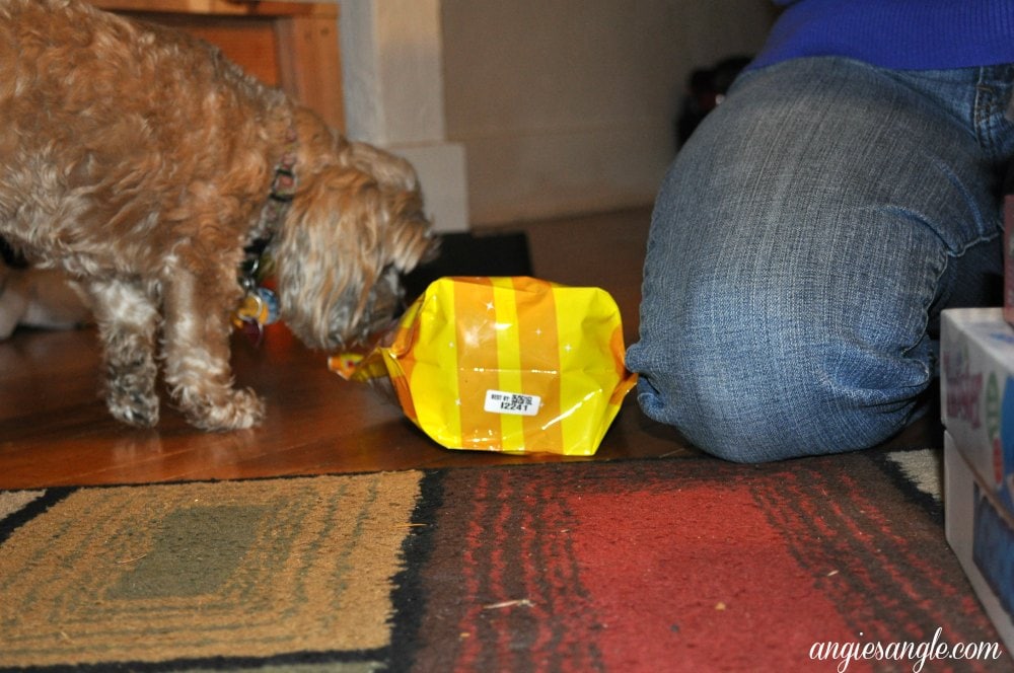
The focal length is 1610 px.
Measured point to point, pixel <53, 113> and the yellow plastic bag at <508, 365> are 0.42 metres apart.
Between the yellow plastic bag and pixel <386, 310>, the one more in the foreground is the yellow plastic bag.
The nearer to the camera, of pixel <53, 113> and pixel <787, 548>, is pixel <787, 548>.
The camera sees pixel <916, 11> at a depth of 1.30 metres.
